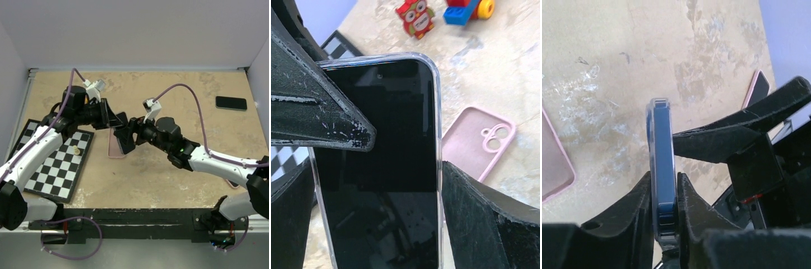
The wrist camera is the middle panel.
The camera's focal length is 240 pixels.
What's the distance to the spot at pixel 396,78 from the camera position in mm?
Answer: 119
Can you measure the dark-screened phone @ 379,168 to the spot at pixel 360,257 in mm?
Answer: 64
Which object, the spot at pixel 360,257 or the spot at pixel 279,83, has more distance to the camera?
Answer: spot at pixel 360,257
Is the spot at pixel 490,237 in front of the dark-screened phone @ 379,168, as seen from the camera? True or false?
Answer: True.
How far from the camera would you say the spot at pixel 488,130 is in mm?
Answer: 326
